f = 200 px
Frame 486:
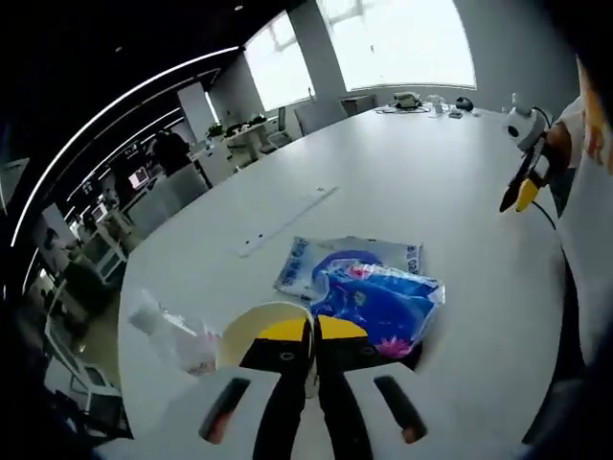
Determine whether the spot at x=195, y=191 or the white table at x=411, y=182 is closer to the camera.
The white table at x=411, y=182.

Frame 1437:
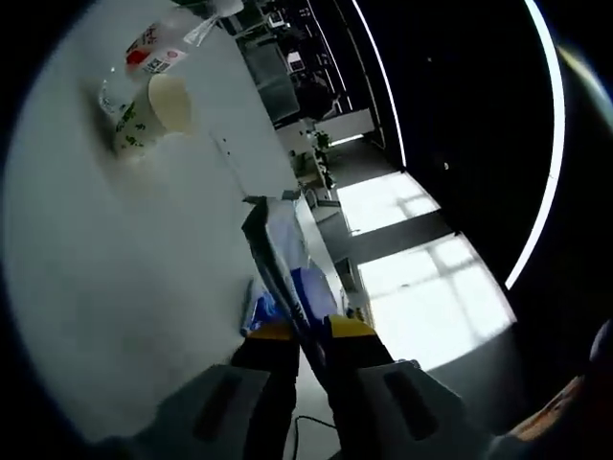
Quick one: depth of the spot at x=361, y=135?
18.5 ft.

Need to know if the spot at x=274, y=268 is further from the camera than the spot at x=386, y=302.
No.

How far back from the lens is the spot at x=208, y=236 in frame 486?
1.7 ft.

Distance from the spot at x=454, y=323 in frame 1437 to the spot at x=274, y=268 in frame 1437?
8.6 ft.

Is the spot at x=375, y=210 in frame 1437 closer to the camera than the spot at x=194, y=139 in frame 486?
Yes.

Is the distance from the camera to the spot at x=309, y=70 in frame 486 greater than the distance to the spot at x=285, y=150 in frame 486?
Yes.

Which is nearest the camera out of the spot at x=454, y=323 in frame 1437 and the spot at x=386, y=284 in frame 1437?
The spot at x=454, y=323 in frame 1437.

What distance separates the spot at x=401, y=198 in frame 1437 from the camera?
12.3 ft.

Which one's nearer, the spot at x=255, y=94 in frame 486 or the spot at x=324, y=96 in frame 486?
The spot at x=324, y=96 in frame 486.

